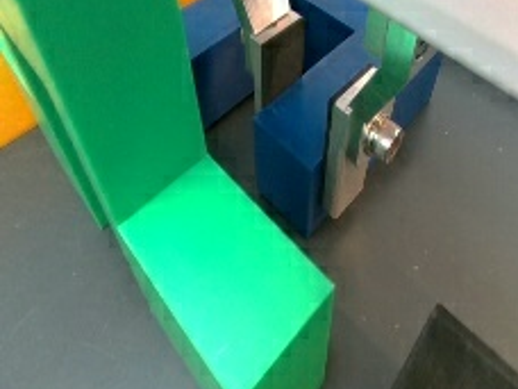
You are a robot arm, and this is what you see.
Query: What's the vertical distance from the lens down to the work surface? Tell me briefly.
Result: It's 0.115 m up.
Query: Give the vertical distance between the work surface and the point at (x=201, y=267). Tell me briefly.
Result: Its height is 0.045 m.
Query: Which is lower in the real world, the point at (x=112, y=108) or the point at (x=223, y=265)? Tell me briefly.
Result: It's the point at (x=223, y=265).
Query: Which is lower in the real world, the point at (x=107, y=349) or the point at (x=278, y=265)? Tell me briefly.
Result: It's the point at (x=107, y=349).
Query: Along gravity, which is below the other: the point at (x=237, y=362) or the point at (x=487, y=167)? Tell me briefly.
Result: The point at (x=487, y=167) is lower.
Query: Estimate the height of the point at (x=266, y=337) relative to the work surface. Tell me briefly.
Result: Its height is 0.045 m.
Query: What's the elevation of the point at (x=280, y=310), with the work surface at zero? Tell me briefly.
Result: Its height is 0.045 m.
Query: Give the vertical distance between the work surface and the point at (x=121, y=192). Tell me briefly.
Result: Its height is 0.051 m.
